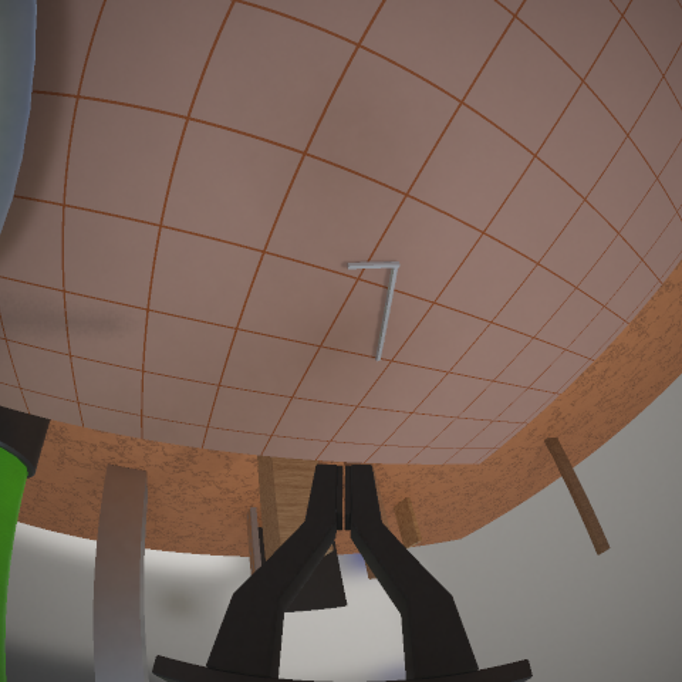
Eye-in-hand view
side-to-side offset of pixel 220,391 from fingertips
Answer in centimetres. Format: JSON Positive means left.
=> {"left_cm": 9.2}
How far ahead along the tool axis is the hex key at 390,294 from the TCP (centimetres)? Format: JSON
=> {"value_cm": 11.1}
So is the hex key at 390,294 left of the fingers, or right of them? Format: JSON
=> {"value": "right"}
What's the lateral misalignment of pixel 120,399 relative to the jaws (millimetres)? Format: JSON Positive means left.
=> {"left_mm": 174}
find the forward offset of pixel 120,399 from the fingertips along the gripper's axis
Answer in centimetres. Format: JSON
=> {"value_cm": 10.0}
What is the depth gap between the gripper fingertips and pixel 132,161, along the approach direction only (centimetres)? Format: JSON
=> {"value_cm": 6.3}
